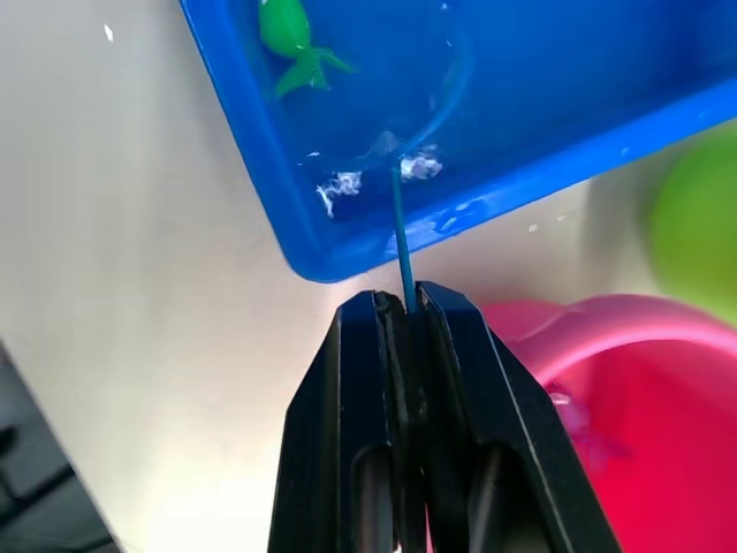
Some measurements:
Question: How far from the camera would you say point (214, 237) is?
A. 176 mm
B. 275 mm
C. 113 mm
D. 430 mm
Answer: A.

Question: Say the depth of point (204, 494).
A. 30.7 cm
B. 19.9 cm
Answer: B.

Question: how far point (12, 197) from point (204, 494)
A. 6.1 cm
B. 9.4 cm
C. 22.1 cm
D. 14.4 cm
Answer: D.

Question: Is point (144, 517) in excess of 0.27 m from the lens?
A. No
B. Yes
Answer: A.

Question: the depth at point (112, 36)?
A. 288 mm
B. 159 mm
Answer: B.

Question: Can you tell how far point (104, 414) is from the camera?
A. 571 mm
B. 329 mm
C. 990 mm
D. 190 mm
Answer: D.

